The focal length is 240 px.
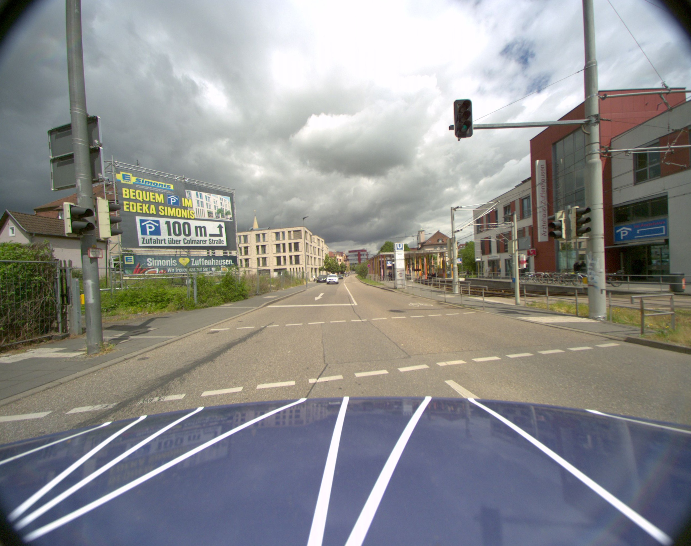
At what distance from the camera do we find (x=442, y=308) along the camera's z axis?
11214mm

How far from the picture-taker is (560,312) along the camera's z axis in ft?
28.4

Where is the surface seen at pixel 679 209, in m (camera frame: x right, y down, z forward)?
(23.05, -4.58, 16.81)

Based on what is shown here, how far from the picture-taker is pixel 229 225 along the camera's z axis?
1648 cm

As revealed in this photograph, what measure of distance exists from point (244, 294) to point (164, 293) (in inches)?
159

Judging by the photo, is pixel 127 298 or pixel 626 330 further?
pixel 127 298

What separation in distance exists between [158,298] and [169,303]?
0.75m

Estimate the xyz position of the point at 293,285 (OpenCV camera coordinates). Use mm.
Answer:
(-6709, 1228, 30659)

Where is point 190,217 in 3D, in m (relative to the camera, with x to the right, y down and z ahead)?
(-9.33, -3.48, 14.51)

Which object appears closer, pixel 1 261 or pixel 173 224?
pixel 1 261

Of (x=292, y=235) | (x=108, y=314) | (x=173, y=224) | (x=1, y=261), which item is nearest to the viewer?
(x=1, y=261)

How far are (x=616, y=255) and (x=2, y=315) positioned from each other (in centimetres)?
3470

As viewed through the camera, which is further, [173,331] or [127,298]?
[127,298]

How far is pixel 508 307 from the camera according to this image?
10731 mm

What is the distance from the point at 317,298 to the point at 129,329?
10003mm

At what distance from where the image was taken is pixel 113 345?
5.99 m

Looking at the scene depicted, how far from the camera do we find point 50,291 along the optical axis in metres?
6.01

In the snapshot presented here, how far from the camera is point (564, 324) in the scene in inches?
282

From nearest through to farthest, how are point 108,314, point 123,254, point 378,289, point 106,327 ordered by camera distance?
point 106,327 < point 108,314 < point 378,289 < point 123,254

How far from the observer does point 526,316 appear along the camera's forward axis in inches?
338

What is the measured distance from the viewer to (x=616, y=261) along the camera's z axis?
20992mm

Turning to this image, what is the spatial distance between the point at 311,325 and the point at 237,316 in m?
3.84

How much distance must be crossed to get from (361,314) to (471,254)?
61223mm
